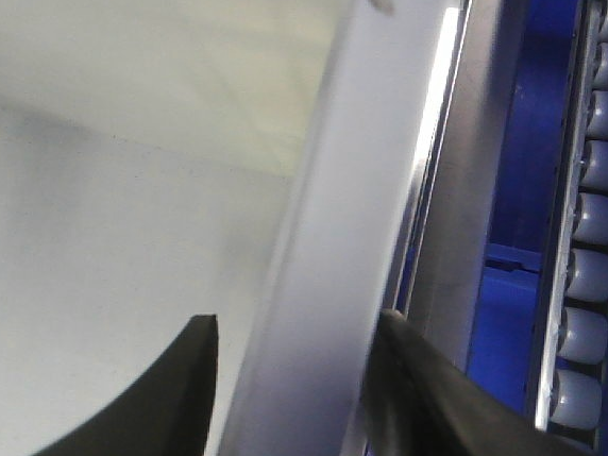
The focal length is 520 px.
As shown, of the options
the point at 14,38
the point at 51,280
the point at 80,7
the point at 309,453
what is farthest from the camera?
the point at 51,280

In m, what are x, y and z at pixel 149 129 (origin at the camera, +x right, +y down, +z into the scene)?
(-0.083, -0.053, 0.279)

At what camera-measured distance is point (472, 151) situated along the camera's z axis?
30.1 centimetres

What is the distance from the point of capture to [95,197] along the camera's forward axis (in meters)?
0.313

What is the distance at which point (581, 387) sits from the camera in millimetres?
304

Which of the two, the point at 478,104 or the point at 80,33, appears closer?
the point at 80,33

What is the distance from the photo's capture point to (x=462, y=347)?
28.2 cm

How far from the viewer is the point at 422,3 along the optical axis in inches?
3.30

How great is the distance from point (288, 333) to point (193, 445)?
35 millimetres

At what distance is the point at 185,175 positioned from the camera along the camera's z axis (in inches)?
12.20

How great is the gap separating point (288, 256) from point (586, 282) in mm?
293

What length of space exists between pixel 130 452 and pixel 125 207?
0.259m

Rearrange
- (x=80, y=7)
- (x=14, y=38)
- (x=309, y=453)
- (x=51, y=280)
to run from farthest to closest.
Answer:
(x=51, y=280)
(x=14, y=38)
(x=80, y=7)
(x=309, y=453)

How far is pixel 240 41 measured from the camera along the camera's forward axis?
0.160 metres

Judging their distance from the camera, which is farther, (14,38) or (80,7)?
(14,38)

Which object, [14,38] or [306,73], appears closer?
[306,73]

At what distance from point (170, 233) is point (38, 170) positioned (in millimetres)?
94

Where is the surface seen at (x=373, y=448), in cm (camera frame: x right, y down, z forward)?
(1.6, 5.0, 12.0)

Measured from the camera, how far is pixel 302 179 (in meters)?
0.085

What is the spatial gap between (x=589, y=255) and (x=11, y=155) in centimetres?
36.0

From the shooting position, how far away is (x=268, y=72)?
17.6 centimetres

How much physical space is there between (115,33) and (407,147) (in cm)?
13.9

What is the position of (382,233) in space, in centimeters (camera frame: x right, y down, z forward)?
(1.2, 0.1, 8.3)
